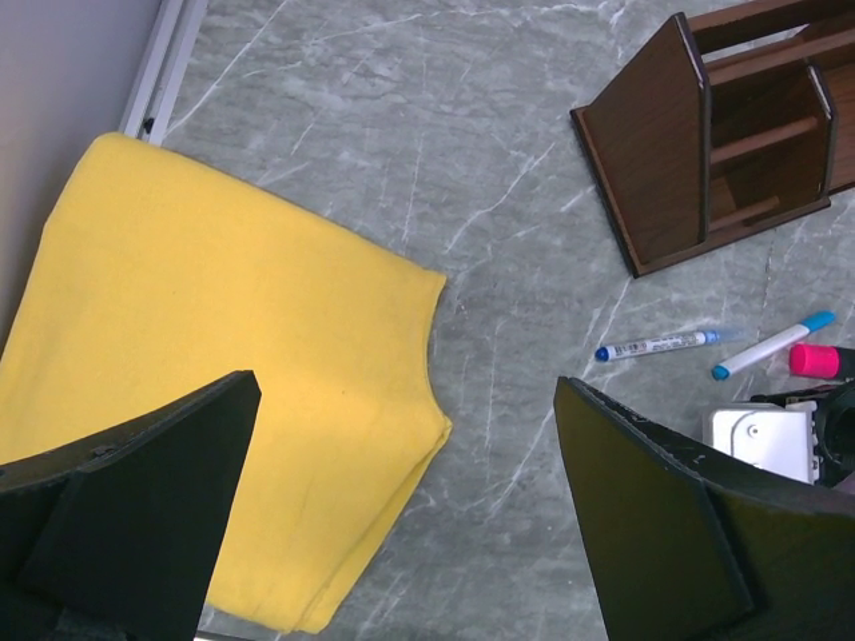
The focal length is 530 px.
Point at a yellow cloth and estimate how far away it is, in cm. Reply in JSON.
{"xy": [177, 277], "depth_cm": 35.0}
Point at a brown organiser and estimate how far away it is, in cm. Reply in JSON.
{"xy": [711, 152], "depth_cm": 33.1}
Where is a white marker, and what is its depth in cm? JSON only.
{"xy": [820, 319], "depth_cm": 44.2}
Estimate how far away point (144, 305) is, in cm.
34.5
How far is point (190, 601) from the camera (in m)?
0.109
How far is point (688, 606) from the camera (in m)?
0.075
